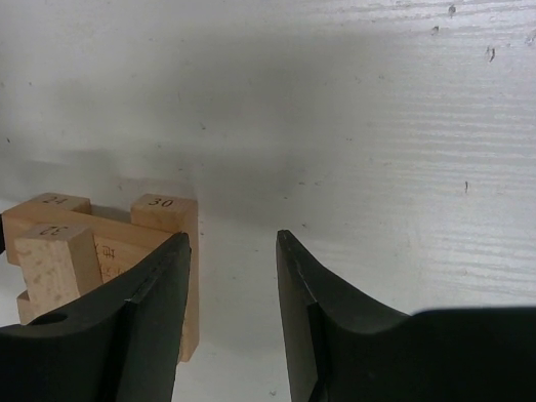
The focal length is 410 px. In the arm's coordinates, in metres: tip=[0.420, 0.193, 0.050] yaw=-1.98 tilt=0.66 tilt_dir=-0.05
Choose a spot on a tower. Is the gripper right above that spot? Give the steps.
Tower: at (101, 246)
Where the gripper would land: (248, 220)
Error right in the picture ≈ -0.051 m
Error up in the picture ≈ -0.005 m
Picture right, in the arm's axes = (cos(yaw), sin(yaw)) = (cos(-1.98), sin(-1.98)) = (-0.398, -0.917)
Picture up, in the arm's axes = (-sin(yaw), cos(yaw)) = (0.917, -0.398)
Move = error right * picture right + error up * picture up = -0.051 * (-0.398, -0.917) + (-0.005) * (0.917, -0.398) = (0.016, 0.049) m
New position = tip + move = (0.420, 0.193) + (0.016, 0.049) = (0.436, 0.242) m
Distance to move = sqrt(0.016^2 + 0.049^2) = 0.052 m
Lined up (within 0.02 m)? 0.052 >= 0.02, so no
